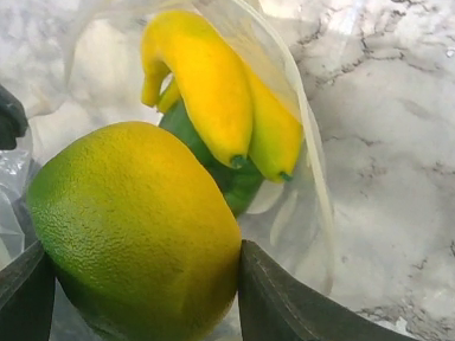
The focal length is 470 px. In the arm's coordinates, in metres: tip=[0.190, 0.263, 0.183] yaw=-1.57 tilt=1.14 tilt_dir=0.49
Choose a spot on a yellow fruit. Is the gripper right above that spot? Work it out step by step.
Yellow fruit: at (138, 230)
Spot straight below the gripper: (371, 235)
Error right in the picture ≈ 0.016 m (as if seen from straight overhead; perspective puts the point's pixel left of the landing spot)
Error up in the picture ≈ 0.007 m
Picture right, in the arm's axes = (cos(yaw), sin(yaw)) = (cos(-1.57), sin(-1.57)) = (0.001, -1.000)
Picture up, in the arm's axes = (-sin(yaw), cos(yaw)) = (1.000, 0.001)
Move = error right × picture right + error up × picture up = 0.016 × (0.001, -1.000) + 0.007 × (1.000, 0.001) = (0.007, -0.016) m
Goal = tip + move = (0.190, 0.263) + (0.007, -0.016) = (0.197, 0.247) m
Length of the move = √(0.007² + (-0.016)²) = 0.017 m
Lined up (within 0.02 m)? 0.017 < 0.02, so yes
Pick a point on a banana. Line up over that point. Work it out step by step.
Banana: at (183, 45)
Spot straight below the gripper: (371, 235)
Error right in the picture ≈ -0.058 m
Error up in the picture ≈ 0.103 m
Picture right, in the arm's axes = (cos(yaw), sin(yaw)) = (cos(-1.57), sin(-1.57)) = (0.001, -1.000)
Picture up, in the arm's axes = (-sin(yaw), cos(yaw)) = (1.000, 0.001)
Move = error right × picture right + error up × picture up = -0.058 × (0.001, -1.000) + 0.103 × (1.000, 0.001) = (0.103, 0.058) m
Goal = tip + move = (0.190, 0.263) + (0.103, 0.058) = (0.293, 0.321) m
Length of the move = √(0.103² + 0.058²) = 0.118 m
Already lined up (within 0.02 m)? 0.118 ≥ 0.02, so no
